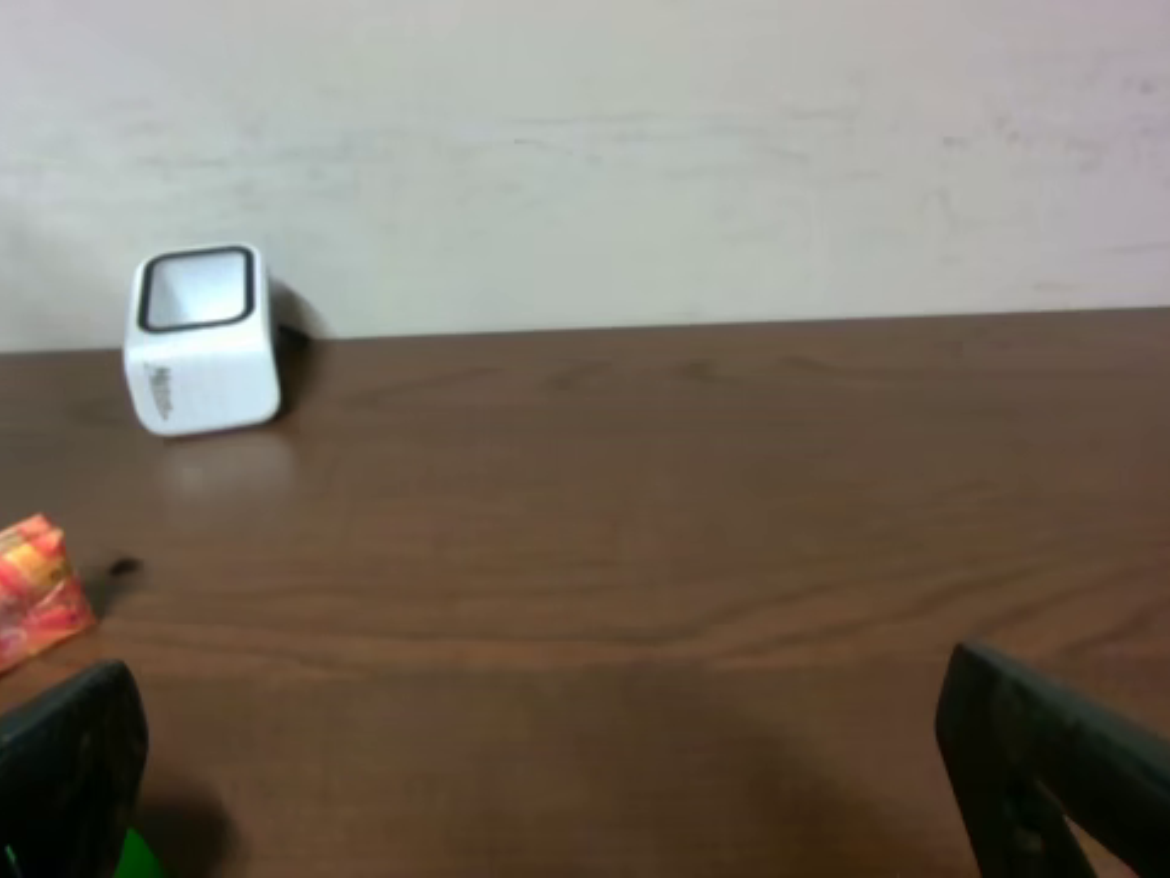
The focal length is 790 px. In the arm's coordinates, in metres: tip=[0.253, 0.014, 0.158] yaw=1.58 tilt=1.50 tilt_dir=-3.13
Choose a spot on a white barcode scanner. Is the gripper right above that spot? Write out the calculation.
White barcode scanner: pixel (201, 337)
Going straight down, the gripper lands: below the image
Error right in the image ~ -0.205 m
Error up in the image ~ 0.375 m
Image right, in the arm's axes = (cos(yaw), sin(yaw)) = (cos(1.58), sin(1.58)) = (-0.009, 1.000)
Image up, in the arm's axes = (-sin(yaw), cos(yaw)) = (-1.000, -0.009)
Move = error right * image right + error up * image up = -0.205 * (-0.009, 1.000) + 0.375 * (-1.000, -0.009) = (-0.373, -0.208) m
New position = tip + move = (0.253, 0.014) + (-0.373, -0.208) = (-0.120, -0.194) m
Distance to move = sqrt((-0.373)**2 + (-0.208)**2) = 0.427 m
Lined up (within 0.02 m)? 0.427 >= 0.02, so no
